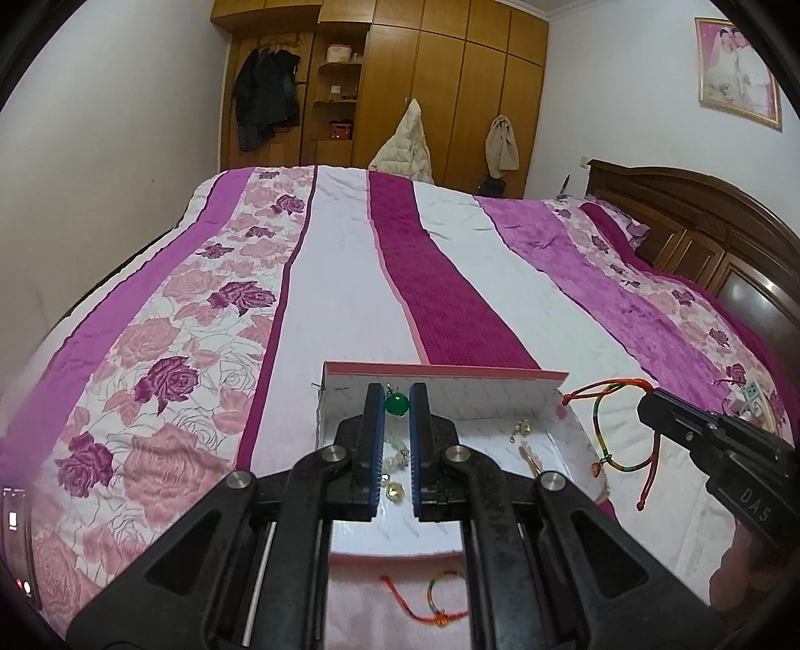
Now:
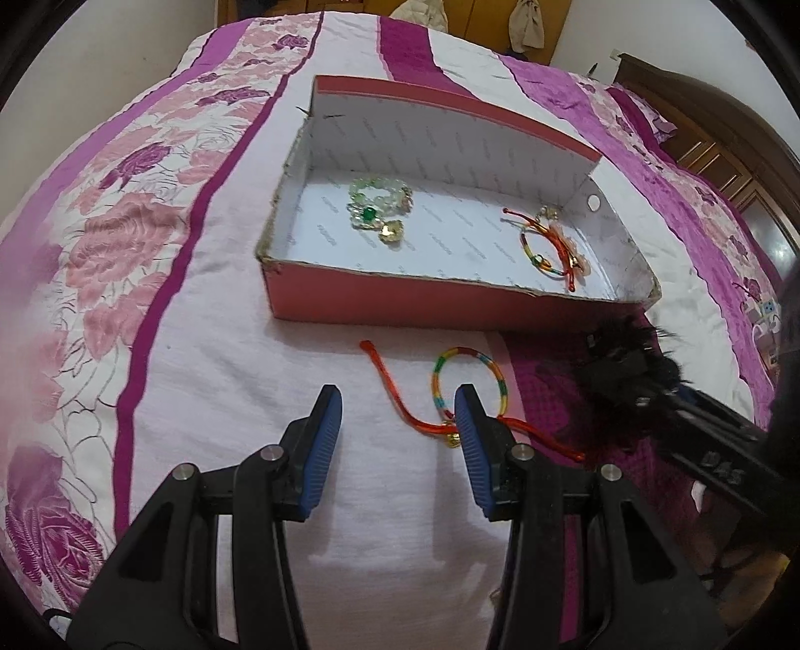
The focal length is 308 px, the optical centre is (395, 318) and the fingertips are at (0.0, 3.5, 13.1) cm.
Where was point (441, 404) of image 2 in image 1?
[433, 607]
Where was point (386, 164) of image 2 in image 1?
[386, 415]
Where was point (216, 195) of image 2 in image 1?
[254, 454]
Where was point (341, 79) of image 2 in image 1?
[346, 365]
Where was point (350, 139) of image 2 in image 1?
[356, 401]
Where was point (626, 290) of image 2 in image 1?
[584, 487]
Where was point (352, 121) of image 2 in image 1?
[357, 390]
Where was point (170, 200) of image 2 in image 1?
[214, 449]
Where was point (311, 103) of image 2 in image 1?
[323, 379]
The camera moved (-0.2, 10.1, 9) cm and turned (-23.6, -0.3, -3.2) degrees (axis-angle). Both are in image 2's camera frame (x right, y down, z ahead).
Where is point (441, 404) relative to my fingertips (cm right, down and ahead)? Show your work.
Match in image 1: (433, 607)
Lens distortion: too large to triangulate
Depth ≈ 14.4 cm
Right of the camera = (x − centre x) × depth ÷ focal length = (441 − 395) × 14.4 ÷ 308 = 2.2 cm
Down from the camera = (y − centre y) × depth ÷ focal length = (404 − 318) × 14.4 ÷ 308 = 4.0 cm
Offset = (right, down, depth) − fingertips = (2.2, 4.0, 14.4) − (0.0, 3.5, 13.1) = (2.2, 0.5, 1.3) cm
Between the fingers? maybe
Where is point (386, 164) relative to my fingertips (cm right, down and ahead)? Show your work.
Match in image 1: (386, 415)
Lens distortion: too large to triangulate
Depth ≈ 24.3 cm
Right of the camera ≈ -0.8 cm
Down from the camera ≈ -13.4 cm
Offset = (right, down, depth) − fingertips = (-0.8, -13.4, 24.3) − (0.0, 3.5, 13.1) = (-0.8, -16.9, 11.2) cm
Between the fingers? no
